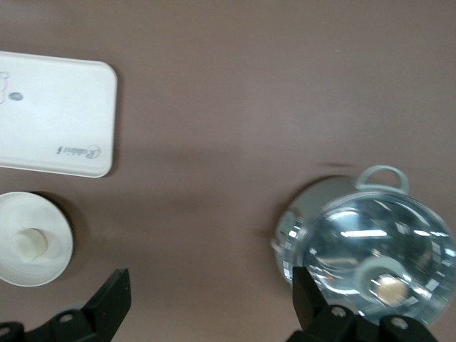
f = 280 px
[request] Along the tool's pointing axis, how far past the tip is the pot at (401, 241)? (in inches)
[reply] About 11.4 in along the axis.
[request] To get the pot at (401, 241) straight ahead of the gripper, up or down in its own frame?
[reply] You'd move down.
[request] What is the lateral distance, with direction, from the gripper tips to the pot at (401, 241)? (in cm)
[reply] It's 30.5 cm to the right.
